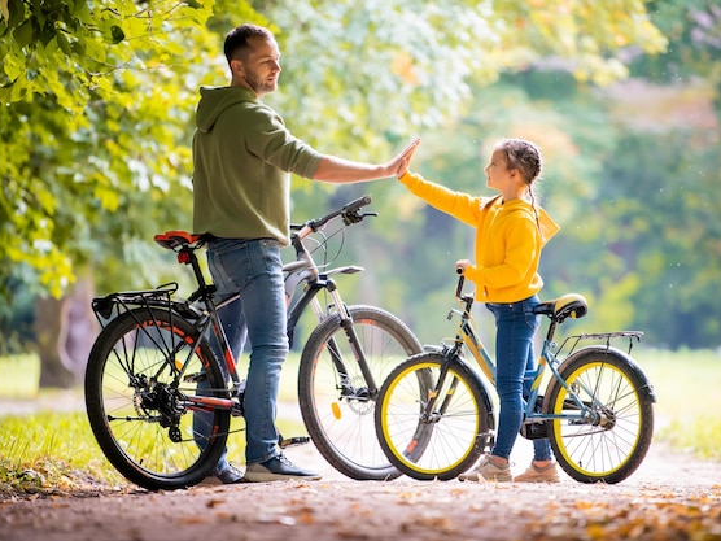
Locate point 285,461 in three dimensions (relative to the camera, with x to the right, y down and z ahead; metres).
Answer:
(-0.34, 0.88, 11.51)

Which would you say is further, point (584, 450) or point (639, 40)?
point (639, 40)

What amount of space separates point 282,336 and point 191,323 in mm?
422

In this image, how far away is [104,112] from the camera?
1891 cm

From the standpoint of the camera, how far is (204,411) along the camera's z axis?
1164 cm

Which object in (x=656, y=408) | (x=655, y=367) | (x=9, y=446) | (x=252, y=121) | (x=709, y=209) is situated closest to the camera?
(x=252, y=121)

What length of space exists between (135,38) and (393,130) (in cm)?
1463

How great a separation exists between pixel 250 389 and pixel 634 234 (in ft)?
163

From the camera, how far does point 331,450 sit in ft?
38.8

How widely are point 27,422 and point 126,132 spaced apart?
108 inches

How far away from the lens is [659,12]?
46602 millimetres

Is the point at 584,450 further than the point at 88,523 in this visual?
Yes

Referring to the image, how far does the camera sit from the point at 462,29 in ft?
85.1

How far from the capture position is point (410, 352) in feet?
41.0

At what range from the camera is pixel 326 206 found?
59.2 m

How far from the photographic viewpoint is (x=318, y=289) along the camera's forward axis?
12181 millimetres

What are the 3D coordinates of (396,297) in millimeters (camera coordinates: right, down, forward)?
(907, 693, 63559)

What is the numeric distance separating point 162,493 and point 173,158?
8.28 m

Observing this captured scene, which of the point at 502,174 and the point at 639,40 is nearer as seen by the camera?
the point at 502,174

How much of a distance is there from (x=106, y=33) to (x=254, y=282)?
1.54m

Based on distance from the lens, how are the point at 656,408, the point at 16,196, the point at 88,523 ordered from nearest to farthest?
the point at 88,523, the point at 16,196, the point at 656,408

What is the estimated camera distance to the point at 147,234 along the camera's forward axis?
2620 cm

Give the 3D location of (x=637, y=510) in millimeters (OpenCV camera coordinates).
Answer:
(1015, 879, 9152)
